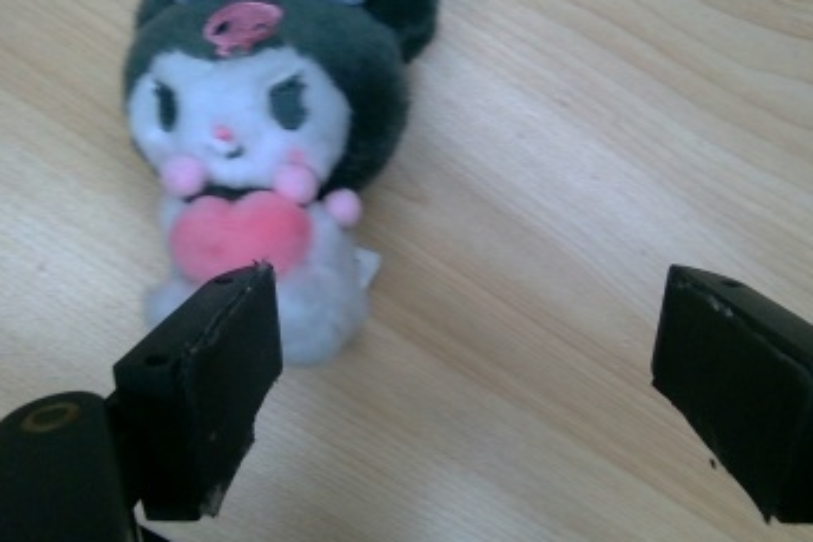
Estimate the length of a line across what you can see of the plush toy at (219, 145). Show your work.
True size ~ 6.1 cm
Edge pixels: (128, 124), (371, 181)
Apparent size = sqrt((371 - 128)**2 + (181 - 124)**2) = 250 px
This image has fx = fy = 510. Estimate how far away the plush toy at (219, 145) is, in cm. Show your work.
Depth = focal length * true size / apparent size = 510 * 6.1 / 250 = 12.4 cm
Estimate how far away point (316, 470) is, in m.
0.166
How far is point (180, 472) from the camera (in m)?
0.066
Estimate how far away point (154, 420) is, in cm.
6.4
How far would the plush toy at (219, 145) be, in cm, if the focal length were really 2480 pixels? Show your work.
Depth = focal length * true size / apparent size = 2480 * 6.1 / 250 = 60.5 cm
